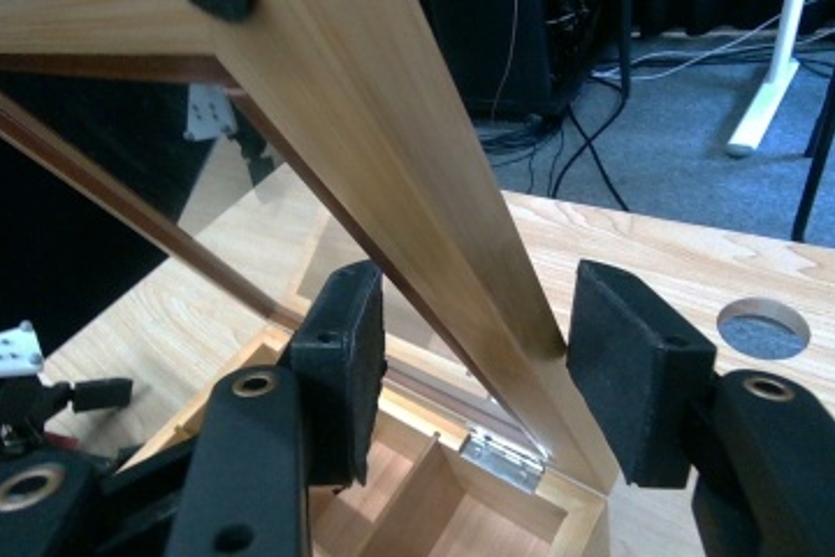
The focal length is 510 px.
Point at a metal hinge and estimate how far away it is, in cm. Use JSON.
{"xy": [488, 451], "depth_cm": 23.1}
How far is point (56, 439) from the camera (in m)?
0.34
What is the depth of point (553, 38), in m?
1.51
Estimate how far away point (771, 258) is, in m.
0.35
